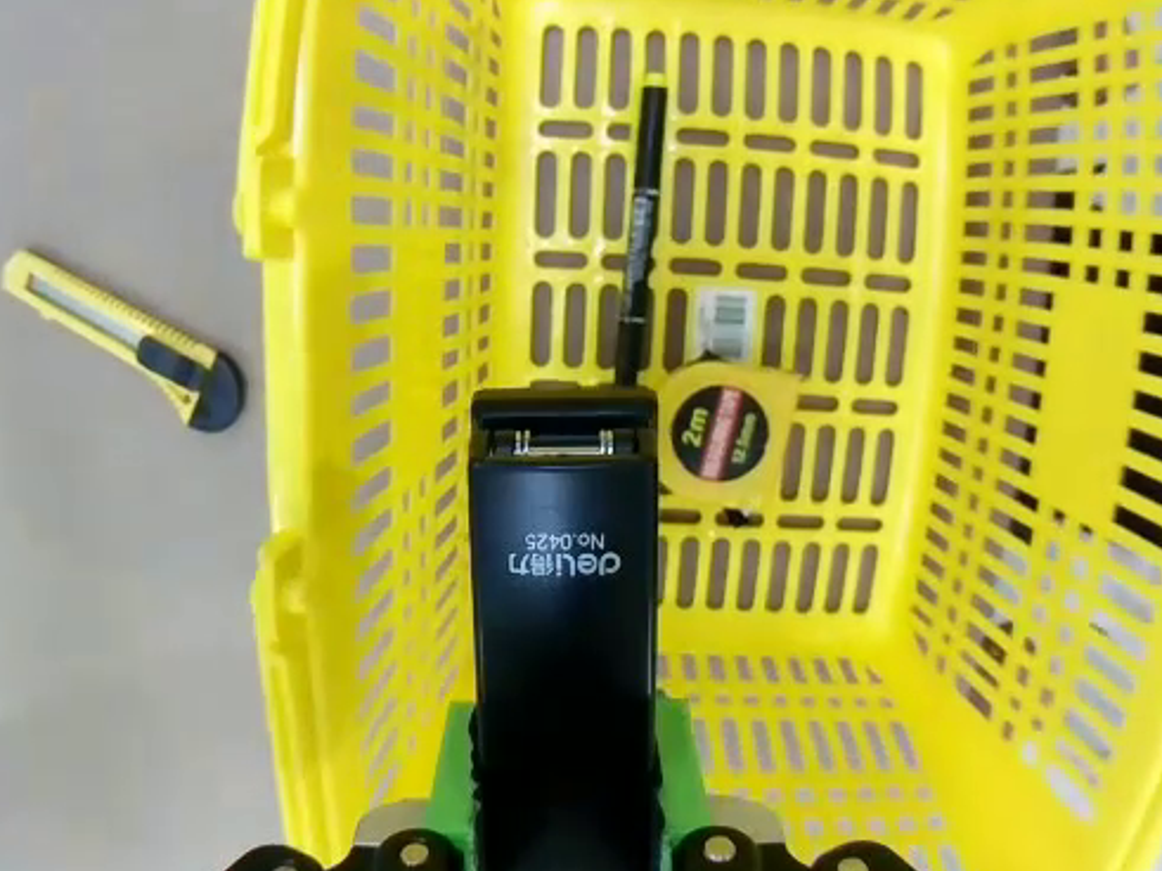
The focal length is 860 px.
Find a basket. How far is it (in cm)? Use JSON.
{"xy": [1033, 372], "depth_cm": 28.1}
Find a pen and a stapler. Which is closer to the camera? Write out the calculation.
Pen: pixel (642, 230), depth ~ 32.7 cm
Stapler: pixel (559, 682), depth ~ 11.4 cm
Compare the depths: 11.4 < 32.7
Answer: stapler
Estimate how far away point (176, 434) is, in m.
0.38
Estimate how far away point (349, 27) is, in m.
0.17
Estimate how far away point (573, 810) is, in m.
0.12
